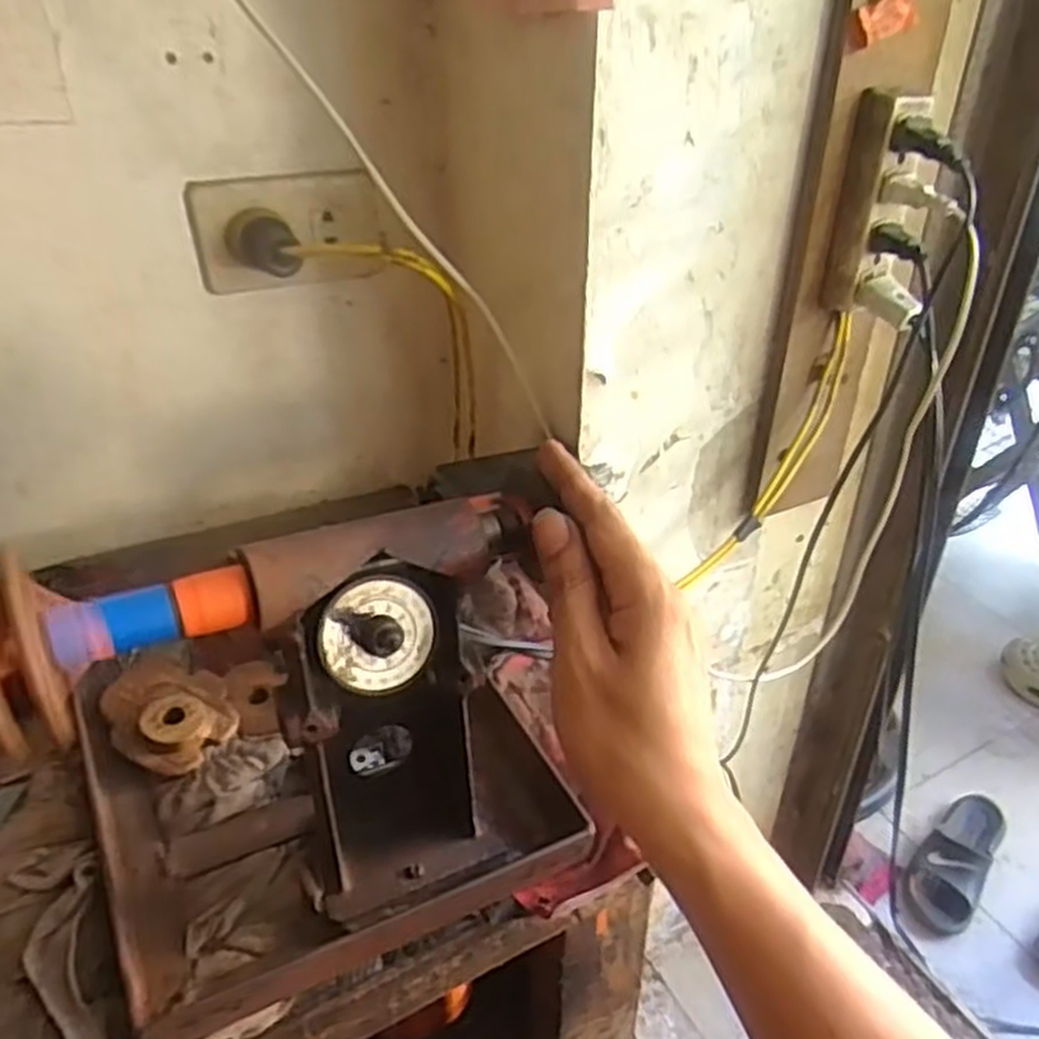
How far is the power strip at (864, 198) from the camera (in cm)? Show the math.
Endpoints: (895, 89), (850, 307)
Physical size ~ 14.2 cm
Size in pixels = sqrt((895 - 850)**2 + (307 - 89)**2) = 223 px
Focal length ~ 870 px
Depth = focal length * physical size / size in pixels = 870 * 14.2 / 223 = 55.4 cm
